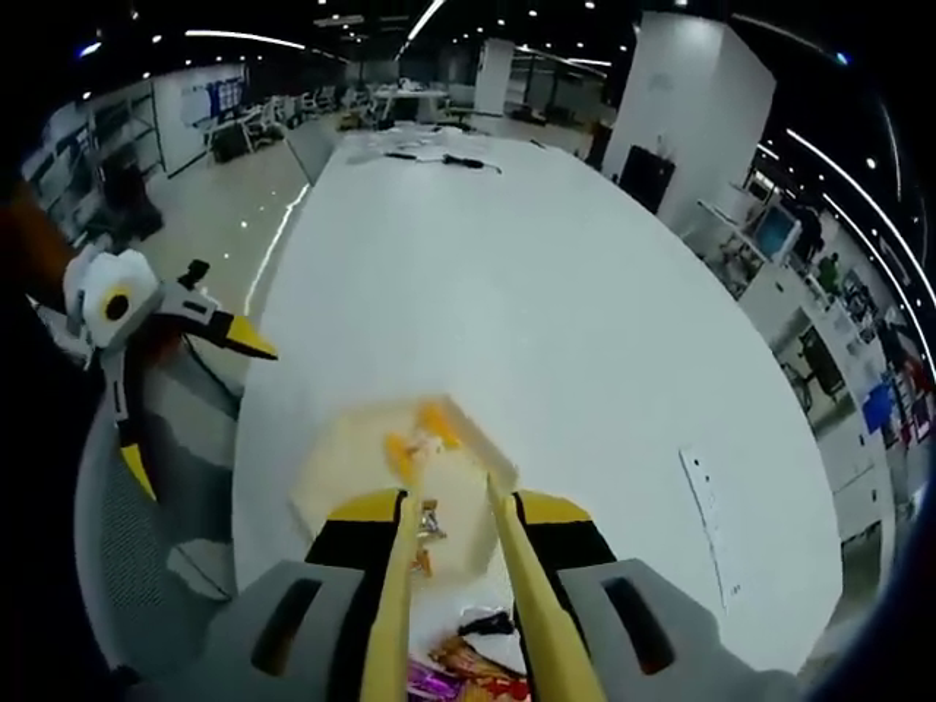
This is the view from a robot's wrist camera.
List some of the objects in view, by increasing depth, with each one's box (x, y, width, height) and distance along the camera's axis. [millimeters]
- orange wrapped snack: [411, 547, 22, 31], 239 mm
- orange wrapped snack: [385, 433, 32, 54], 295 mm
- beige hexagonal tray: [291, 396, 227, 192], 301 mm
- orange wrapped snack: [418, 402, 43, 48], 327 mm

